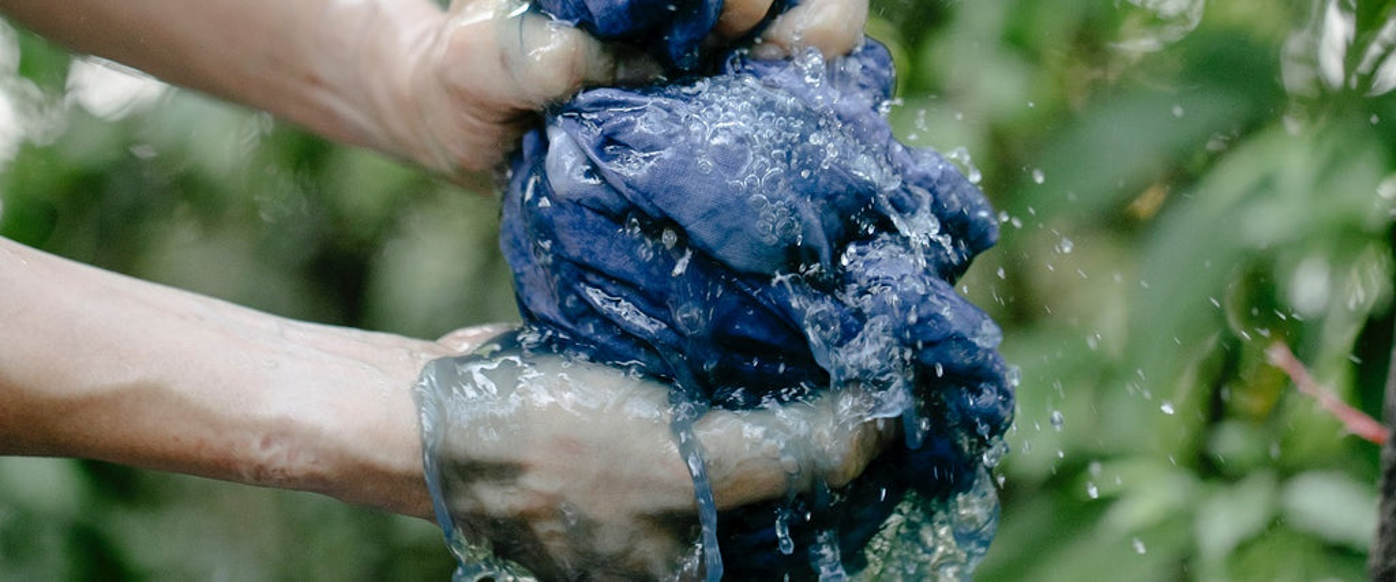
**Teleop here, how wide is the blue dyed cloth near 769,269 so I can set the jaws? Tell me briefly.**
The blue dyed cloth near 769,269: about 20.0 centimetres.

